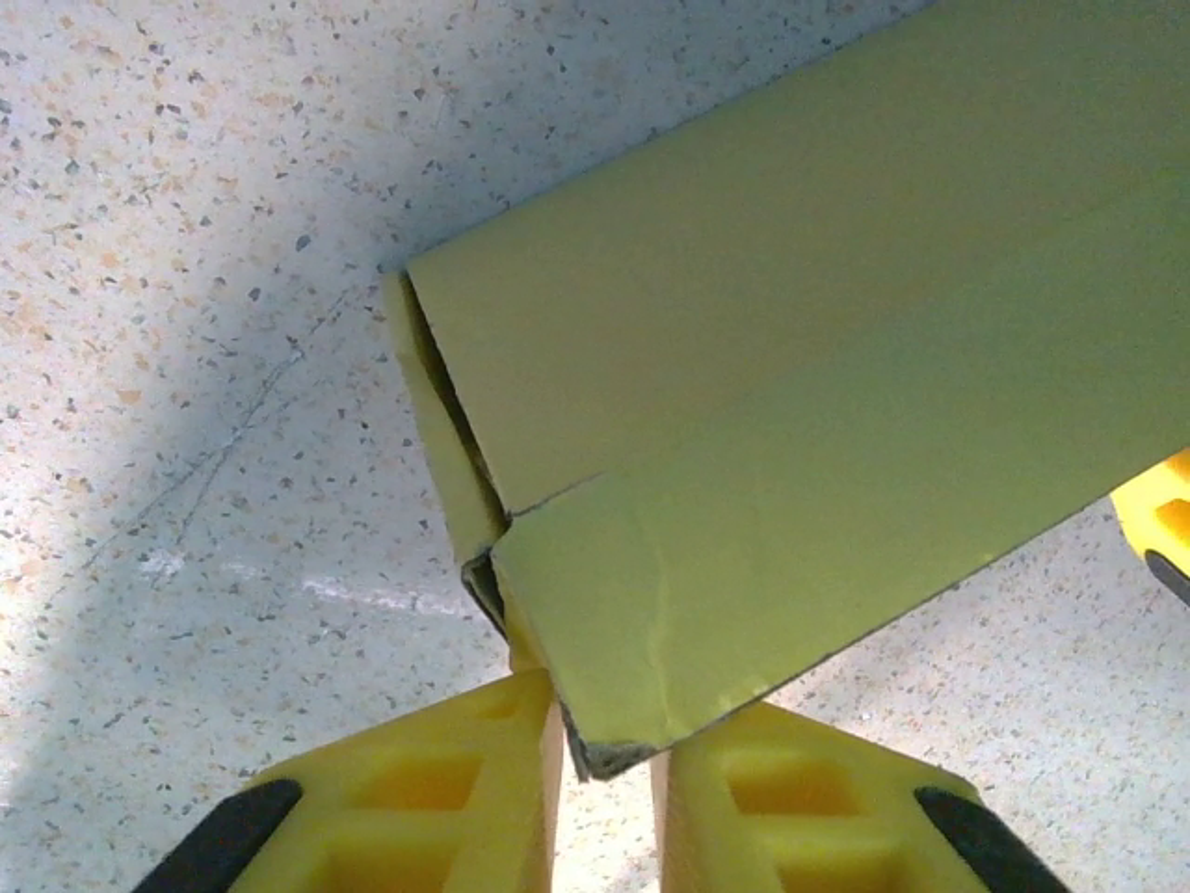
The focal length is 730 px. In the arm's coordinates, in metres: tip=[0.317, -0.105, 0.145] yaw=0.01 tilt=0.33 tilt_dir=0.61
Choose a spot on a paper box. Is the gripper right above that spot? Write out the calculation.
Paper box: pixel (837, 373)
Where the gripper would land: (484, 438)
Gap right in the image ≈ 0.027 m
Gap up in the image ≈ 0.043 m
Image right, in the arm's axes = (cos(yaw), sin(yaw)) = (cos(0.01), sin(0.01)) = (1.000, 0.010)
Image up, in the arm's axes = (-sin(yaw), cos(yaw)) = (-0.010, 1.000)
Move = gap right × image right + gap up × image up = 0.027 × (1.000, 0.010) + 0.043 × (-0.010, 1.000) = (0.027, 0.043) m
Target = tip + move = (0.317, -0.105) + (0.027, 0.043) = (0.344, -0.062) m
Length of the move = √(0.027² + 0.043²) = 0.051 m
Lined up (within 0.02 m)? 0.051 ≥ 0.02, so no
